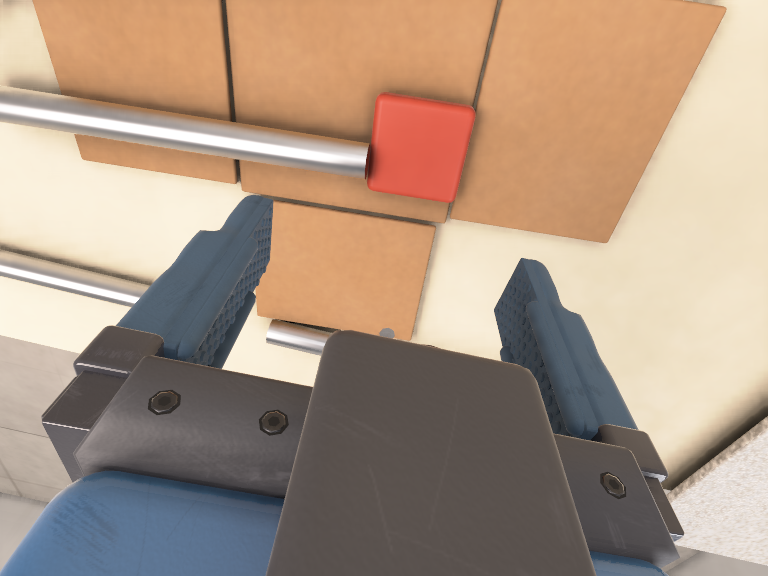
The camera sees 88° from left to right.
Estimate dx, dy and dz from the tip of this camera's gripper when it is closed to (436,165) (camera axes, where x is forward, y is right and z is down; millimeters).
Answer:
(42, 23, -50)

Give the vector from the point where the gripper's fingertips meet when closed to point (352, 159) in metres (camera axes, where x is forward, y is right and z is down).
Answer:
(0.036, -0.019, -0.051)

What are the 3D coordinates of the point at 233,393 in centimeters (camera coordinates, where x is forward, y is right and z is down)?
(6.9, -2.6, 1.8)

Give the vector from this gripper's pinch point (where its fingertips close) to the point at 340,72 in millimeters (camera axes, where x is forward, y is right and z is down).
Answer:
(33, -24, -92)

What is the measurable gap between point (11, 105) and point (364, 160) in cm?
17.5

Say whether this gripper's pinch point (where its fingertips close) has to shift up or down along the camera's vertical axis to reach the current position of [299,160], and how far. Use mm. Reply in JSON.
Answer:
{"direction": "up", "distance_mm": 51}

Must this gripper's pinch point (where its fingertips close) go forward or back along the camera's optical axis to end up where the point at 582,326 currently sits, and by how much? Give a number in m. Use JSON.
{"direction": "back", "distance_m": 0.033}

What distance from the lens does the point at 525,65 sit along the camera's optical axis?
179 millimetres

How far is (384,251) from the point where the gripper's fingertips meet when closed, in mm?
84

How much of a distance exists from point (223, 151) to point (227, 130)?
0.01 metres

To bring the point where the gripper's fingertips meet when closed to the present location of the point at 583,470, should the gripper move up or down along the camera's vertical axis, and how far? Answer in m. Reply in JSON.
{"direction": "down", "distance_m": 0.045}

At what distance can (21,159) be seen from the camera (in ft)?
0.78

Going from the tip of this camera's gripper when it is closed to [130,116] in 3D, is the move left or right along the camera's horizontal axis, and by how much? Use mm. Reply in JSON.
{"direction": "left", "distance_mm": 127}

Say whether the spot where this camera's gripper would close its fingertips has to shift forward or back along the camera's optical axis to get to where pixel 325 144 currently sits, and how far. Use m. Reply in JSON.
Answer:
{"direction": "forward", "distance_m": 0.037}

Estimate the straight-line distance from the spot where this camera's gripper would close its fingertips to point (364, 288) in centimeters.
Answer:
10.2

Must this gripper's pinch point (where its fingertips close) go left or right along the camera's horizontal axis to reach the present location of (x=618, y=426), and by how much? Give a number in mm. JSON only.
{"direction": "right", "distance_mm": 52}

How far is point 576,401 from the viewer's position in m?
0.10

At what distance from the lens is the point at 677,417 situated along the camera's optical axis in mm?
305

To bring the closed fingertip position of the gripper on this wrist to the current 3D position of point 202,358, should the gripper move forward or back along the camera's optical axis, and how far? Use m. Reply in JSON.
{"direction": "back", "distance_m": 0.055}
